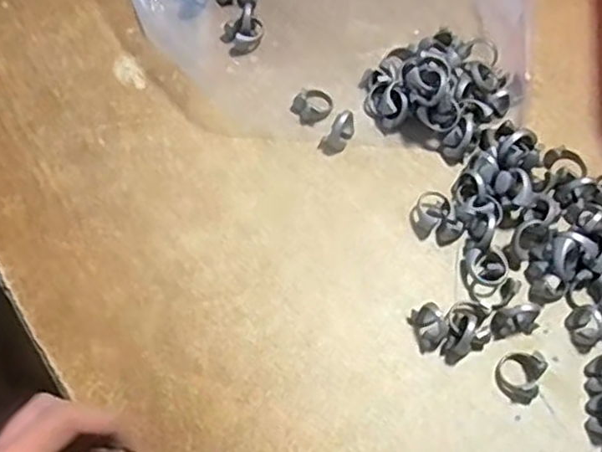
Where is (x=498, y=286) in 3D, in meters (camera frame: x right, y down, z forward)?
(0.114, 0.035, 0.392)

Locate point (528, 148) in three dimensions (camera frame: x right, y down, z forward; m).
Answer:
(0.137, -0.047, 0.413)

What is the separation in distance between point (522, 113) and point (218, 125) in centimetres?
19.9

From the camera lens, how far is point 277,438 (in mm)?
349

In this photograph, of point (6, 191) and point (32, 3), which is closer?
point (6, 191)

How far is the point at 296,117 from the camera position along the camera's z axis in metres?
0.436

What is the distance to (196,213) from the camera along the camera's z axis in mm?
401

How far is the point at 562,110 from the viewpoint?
0.454 meters

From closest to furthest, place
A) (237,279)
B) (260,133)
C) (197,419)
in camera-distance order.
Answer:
(197,419) < (237,279) < (260,133)

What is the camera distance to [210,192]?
1.339 feet

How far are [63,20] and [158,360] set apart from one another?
0.828 feet

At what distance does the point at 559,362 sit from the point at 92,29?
14.40 inches

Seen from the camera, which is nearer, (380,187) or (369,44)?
(380,187)

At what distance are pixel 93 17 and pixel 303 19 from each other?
14.8 cm

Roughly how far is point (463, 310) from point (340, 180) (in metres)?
0.108

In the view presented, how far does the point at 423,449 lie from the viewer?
13.88 inches

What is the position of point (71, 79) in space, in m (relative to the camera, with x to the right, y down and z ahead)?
(-0.153, -0.098, 0.437)

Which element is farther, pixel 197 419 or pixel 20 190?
pixel 20 190

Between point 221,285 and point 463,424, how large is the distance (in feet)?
0.498

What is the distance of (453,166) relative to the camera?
42.7 cm

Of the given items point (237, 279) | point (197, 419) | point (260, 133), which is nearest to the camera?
point (197, 419)

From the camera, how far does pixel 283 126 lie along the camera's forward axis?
0.434 metres

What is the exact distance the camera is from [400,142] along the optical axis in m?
0.434
